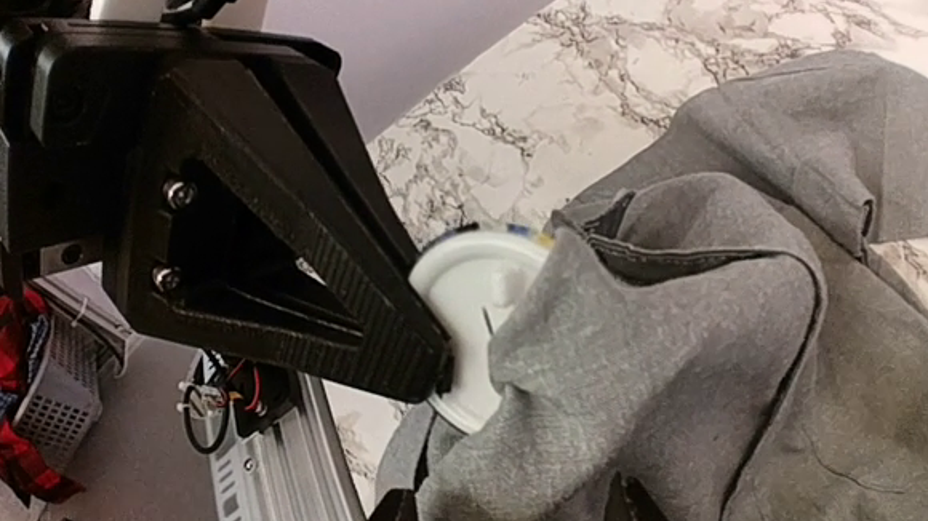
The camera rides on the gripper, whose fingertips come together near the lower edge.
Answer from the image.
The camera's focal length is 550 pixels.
TCP to the garment at pixel [788, 160] along tool axis = 17.9 cm
the garment at pixel [788, 160] side-to-side offset from the jaws = right by 14.5 cm
